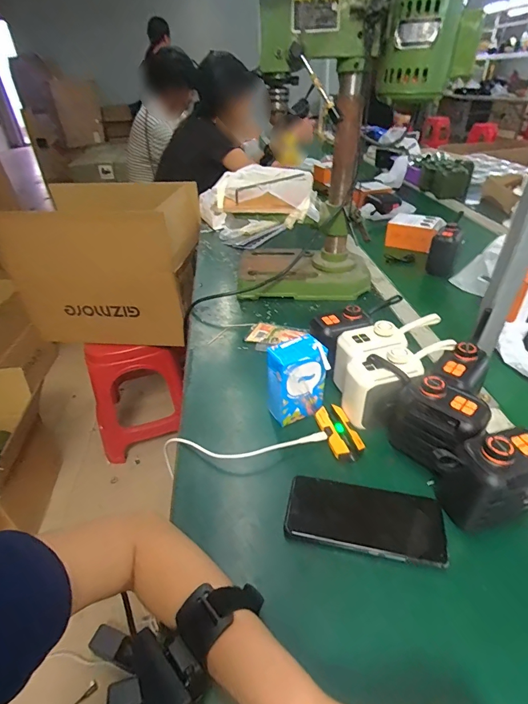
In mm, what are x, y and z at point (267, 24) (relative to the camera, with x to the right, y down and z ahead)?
(6, -597, 695)

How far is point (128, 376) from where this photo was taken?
1640 mm

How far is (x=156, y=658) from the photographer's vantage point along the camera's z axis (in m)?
0.293

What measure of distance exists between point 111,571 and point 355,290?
2.211 ft

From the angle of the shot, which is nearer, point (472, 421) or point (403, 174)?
point (472, 421)

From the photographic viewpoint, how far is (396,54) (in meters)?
0.596

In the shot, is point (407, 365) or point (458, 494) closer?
point (458, 494)

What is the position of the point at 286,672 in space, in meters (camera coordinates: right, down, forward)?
(0.015, 0.205, 0.243)

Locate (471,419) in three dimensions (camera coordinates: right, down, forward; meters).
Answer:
(0.214, 0.069, 0.392)

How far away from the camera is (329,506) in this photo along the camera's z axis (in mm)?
398

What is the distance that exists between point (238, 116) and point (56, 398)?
152.5cm

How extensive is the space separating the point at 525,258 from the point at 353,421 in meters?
0.274

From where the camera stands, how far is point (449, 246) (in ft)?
2.863

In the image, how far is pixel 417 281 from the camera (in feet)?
3.108

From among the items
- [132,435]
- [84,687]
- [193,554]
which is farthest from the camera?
[132,435]

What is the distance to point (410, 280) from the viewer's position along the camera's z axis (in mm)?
952

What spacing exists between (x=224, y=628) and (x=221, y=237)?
1031mm

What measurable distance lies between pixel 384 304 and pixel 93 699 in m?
1.105

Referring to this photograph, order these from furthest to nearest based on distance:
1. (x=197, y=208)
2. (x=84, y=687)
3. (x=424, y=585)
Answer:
1. (x=197, y=208)
2. (x=84, y=687)
3. (x=424, y=585)

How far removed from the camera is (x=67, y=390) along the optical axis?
1.820 m

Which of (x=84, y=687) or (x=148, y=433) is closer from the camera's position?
(x=84, y=687)

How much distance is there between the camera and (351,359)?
0.479m

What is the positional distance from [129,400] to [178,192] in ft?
3.844
